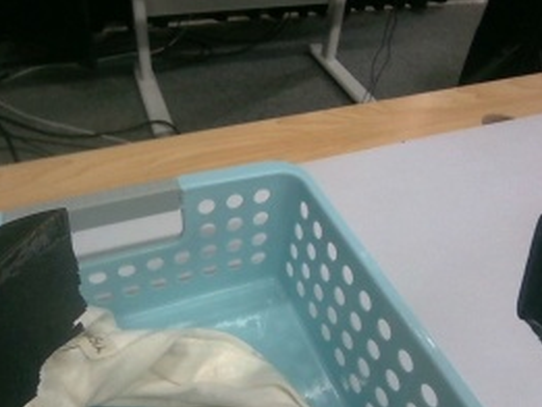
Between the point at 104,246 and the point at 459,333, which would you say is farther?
the point at 459,333

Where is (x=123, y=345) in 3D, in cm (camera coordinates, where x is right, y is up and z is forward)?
(-6.8, -6.5, 20.3)

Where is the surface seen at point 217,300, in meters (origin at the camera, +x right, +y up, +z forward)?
(-0.033, -0.058, 0.271)

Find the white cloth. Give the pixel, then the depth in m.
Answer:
(198, 385), 0.203 m

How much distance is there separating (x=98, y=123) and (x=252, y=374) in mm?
1479

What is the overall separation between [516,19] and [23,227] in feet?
5.278

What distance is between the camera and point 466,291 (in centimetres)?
29.4

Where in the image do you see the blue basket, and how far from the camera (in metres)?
(356, 306), 0.207 metres

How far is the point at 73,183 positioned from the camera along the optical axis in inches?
14.40

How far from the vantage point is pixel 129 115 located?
156.9 cm

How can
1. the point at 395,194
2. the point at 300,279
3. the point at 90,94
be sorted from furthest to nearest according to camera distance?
the point at 90,94 → the point at 395,194 → the point at 300,279

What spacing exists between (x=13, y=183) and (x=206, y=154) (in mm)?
163

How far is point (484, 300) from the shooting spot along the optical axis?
0.953 ft

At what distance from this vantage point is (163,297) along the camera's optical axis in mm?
260

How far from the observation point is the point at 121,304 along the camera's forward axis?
24.9 cm

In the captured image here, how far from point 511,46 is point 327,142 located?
1268 millimetres

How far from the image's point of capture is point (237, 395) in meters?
0.200

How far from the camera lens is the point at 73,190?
35.9 centimetres

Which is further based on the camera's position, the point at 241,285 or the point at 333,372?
the point at 241,285
